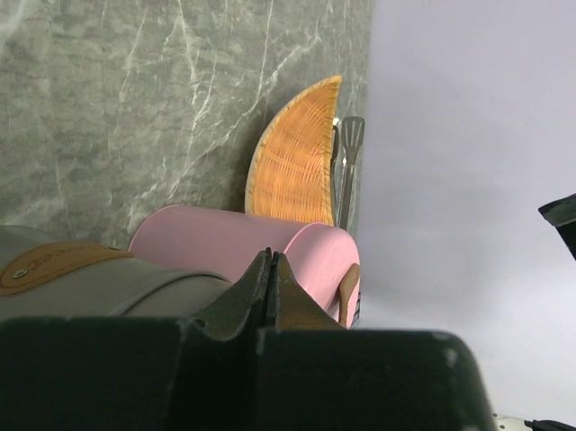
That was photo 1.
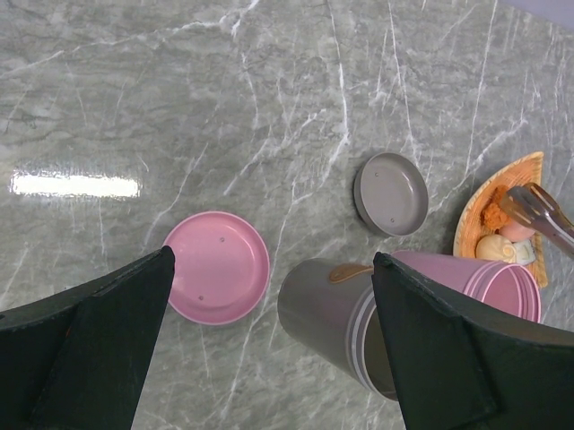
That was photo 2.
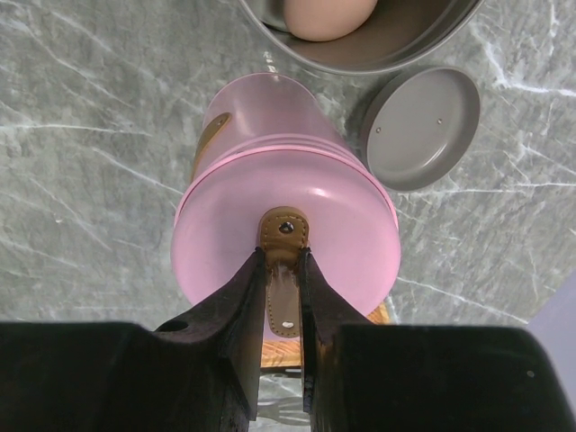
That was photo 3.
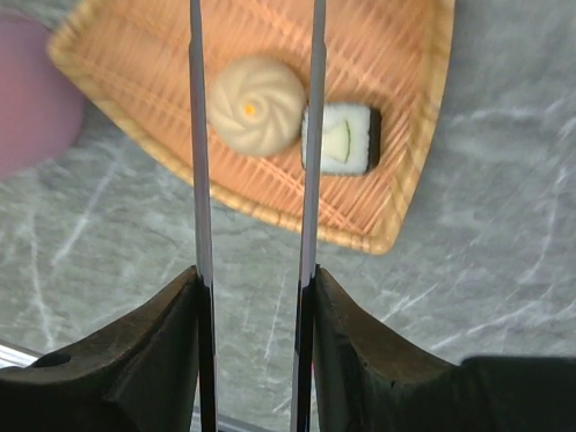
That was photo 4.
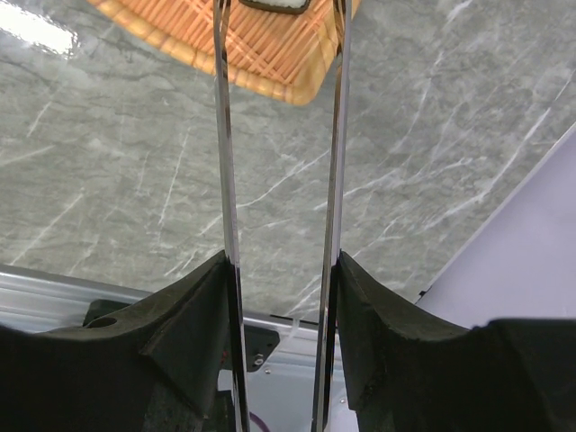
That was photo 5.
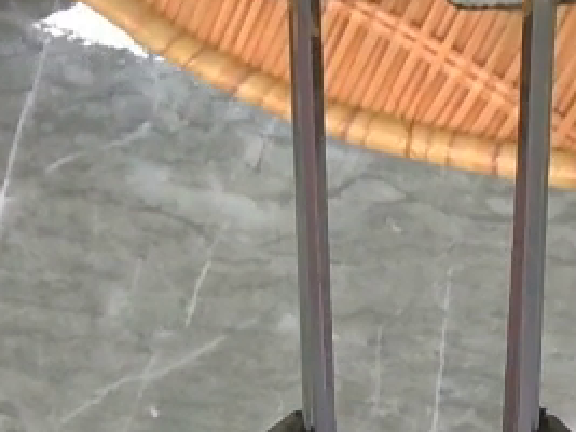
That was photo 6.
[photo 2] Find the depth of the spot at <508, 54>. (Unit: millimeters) Approx. 595 millimeters
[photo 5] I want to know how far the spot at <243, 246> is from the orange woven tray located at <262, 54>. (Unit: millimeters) Approx. 173 millimeters
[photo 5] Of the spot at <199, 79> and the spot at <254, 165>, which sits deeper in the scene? The spot at <254, 165>
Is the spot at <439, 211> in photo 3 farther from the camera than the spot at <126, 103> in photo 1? Yes
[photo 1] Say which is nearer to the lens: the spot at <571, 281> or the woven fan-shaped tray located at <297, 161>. The woven fan-shaped tray located at <297, 161>
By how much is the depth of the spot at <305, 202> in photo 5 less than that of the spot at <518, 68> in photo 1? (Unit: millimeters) 339 millimeters
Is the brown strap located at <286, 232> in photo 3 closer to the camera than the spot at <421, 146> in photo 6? Yes
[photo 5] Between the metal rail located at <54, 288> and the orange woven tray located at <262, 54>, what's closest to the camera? The orange woven tray
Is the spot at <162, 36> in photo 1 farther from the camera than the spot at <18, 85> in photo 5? Yes
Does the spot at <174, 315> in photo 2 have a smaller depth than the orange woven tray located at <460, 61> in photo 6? No
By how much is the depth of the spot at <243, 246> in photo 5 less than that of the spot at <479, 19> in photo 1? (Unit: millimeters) 342 millimeters
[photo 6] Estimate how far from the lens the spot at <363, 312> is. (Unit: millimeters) Approx. 297 millimeters
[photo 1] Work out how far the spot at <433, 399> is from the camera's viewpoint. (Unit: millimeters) Approx. 29 millimeters
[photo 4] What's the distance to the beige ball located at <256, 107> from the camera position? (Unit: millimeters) Approx. 252 millimeters
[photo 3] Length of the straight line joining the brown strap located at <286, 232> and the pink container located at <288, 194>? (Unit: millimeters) Approx. 16 millimeters
